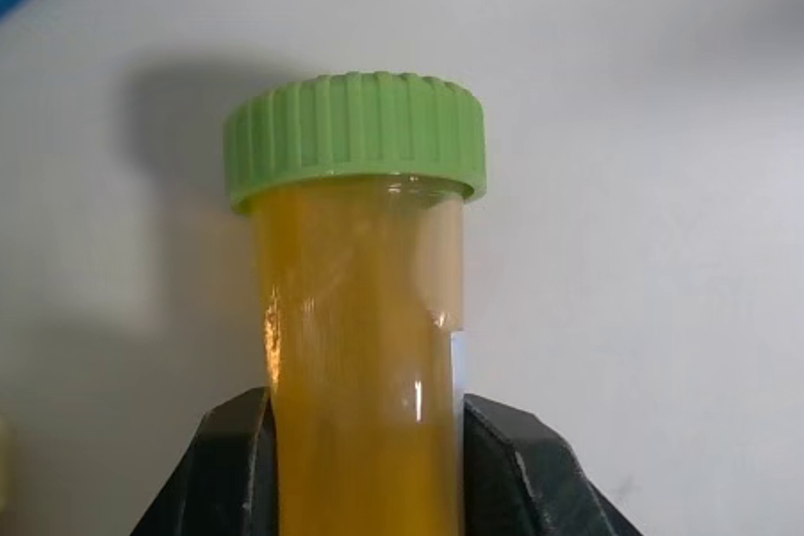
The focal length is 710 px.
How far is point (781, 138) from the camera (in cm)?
11.5
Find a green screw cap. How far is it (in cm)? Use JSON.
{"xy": [343, 125], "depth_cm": 8.1}
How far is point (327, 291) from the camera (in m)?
0.09
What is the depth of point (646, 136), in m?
0.11
